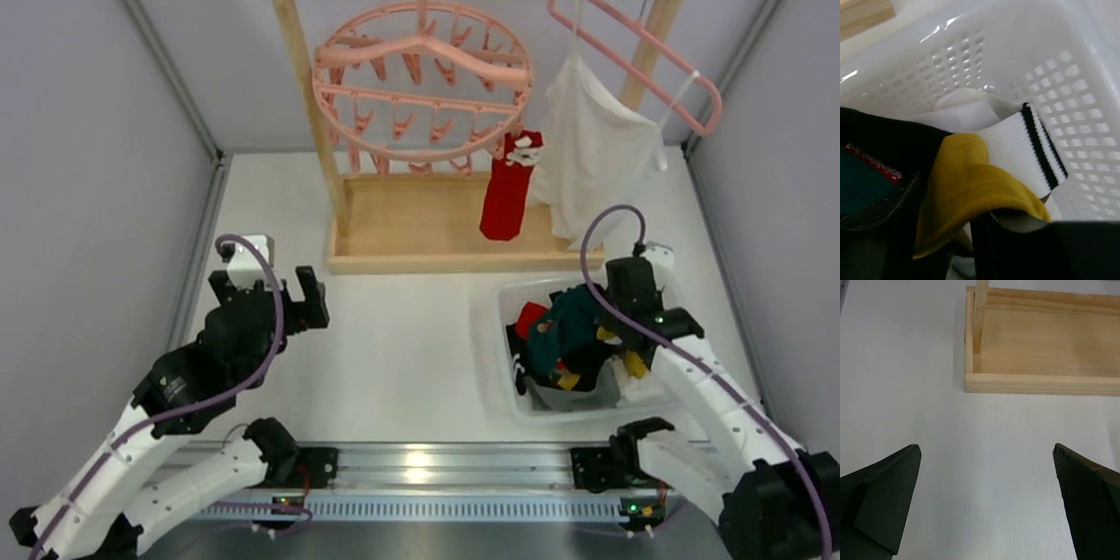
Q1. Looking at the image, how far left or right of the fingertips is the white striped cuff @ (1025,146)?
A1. 6 cm right

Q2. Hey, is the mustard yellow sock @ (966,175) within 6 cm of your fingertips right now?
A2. Yes

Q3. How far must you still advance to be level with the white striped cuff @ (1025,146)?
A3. ~2 cm

